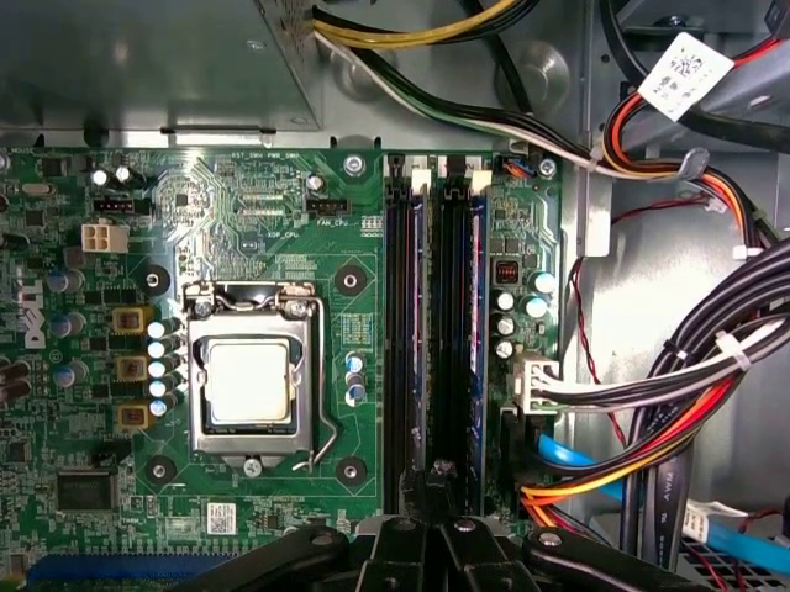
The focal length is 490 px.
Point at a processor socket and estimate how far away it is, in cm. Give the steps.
Position in the image: (253, 381)
Edge pixels: (253, 283), (253, 455)
Size in pixels = 455 - 283 = 172 px
Physical size ~ 6.6 cm
Depth = focal length * physical size / size in pixels = 490 * 6.6 / 172 = 18.8 cm
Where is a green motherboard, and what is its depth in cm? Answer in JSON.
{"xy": [246, 234], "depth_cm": 18.6}
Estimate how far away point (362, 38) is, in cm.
16.1
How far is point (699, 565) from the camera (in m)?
0.158
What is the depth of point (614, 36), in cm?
12.6
